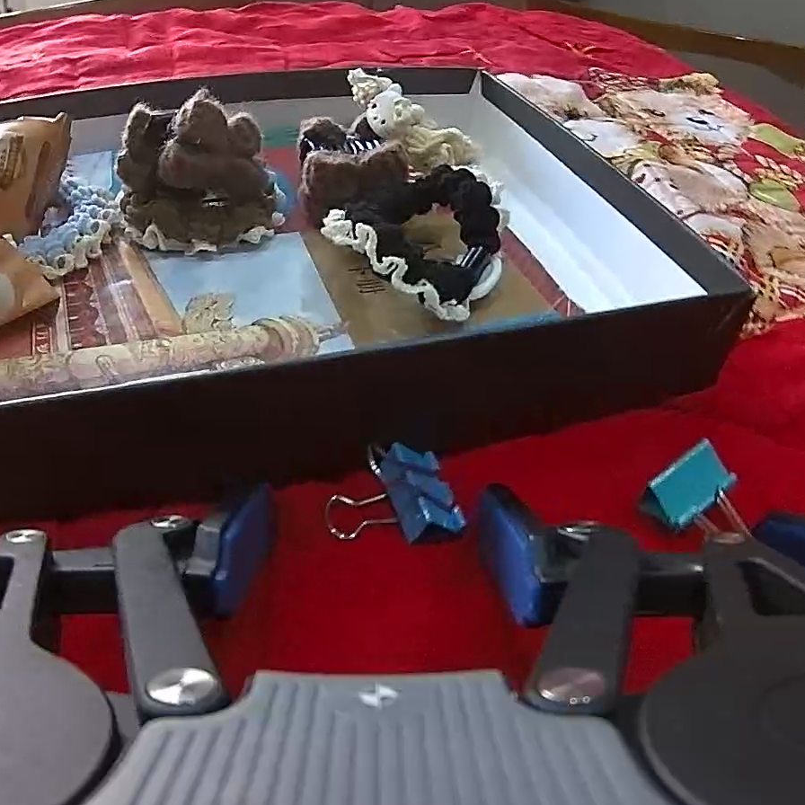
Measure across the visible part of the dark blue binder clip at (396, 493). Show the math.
Actual size ≈ 2.1 cm
Edge pixels: (395, 523), (399, 444)
Size in pixels = √((399 - 395)² + (523 - 444)²) = 79 px
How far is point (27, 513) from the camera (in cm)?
14.9
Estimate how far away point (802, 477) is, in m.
0.181
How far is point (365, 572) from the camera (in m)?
0.153
